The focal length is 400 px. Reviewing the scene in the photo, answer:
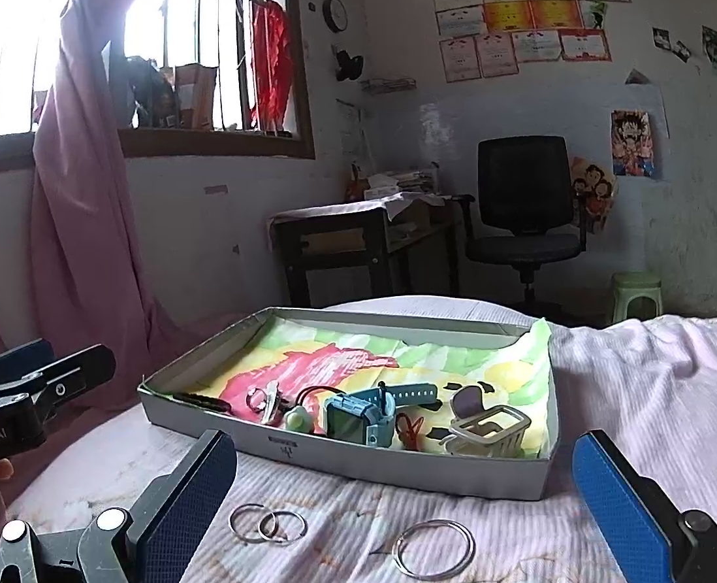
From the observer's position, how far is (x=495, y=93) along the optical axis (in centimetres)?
191.5

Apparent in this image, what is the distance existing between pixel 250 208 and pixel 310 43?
0.912 meters

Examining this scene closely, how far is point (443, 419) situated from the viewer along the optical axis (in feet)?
1.044

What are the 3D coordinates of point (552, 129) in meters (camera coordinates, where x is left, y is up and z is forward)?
(-1.010, 0.890, 1.840)

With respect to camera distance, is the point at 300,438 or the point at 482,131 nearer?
the point at 300,438

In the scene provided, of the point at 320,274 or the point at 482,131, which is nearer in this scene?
the point at 320,274

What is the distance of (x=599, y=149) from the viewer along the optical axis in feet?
5.769

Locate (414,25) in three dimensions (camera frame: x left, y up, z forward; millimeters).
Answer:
(-288, 1589, 1987)

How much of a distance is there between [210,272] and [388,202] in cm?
53.1

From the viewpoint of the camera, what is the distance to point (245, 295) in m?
1.176

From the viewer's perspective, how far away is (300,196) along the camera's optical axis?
147.3 cm

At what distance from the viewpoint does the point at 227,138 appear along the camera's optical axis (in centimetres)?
111.9

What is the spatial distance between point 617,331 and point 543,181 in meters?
1.385

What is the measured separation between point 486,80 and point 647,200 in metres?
1.098

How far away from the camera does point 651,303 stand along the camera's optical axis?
57.70 inches

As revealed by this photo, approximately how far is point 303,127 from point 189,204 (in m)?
0.703

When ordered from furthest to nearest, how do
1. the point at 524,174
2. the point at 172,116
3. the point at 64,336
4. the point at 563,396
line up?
the point at 524,174
the point at 172,116
the point at 64,336
the point at 563,396

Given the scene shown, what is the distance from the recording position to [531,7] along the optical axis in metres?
1.688

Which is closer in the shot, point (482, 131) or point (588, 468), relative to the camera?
point (588, 468)

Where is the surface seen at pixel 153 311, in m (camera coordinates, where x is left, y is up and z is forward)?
(0.428, -0.035, 0.756)

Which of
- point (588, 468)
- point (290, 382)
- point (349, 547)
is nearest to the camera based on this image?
point (588, 468)

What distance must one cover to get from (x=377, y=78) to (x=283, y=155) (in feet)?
3.720

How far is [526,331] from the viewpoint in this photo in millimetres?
423
